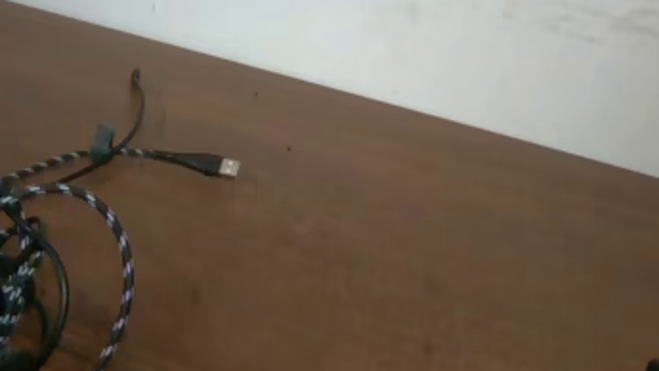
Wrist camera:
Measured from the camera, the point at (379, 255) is 413 mm away.
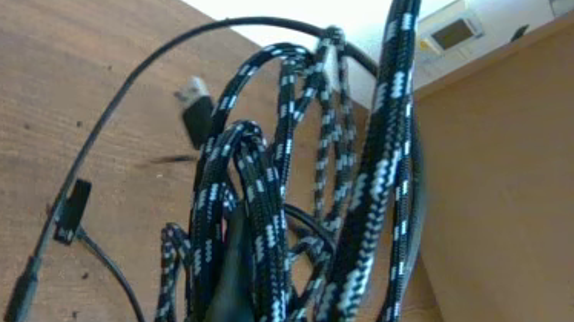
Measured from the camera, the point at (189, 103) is 529 mm away.
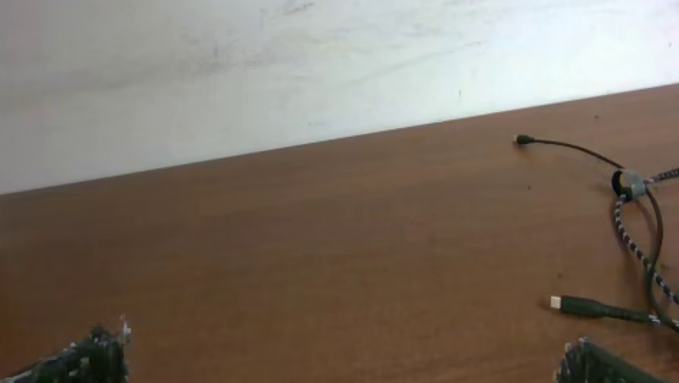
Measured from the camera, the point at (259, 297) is 375 mm away.
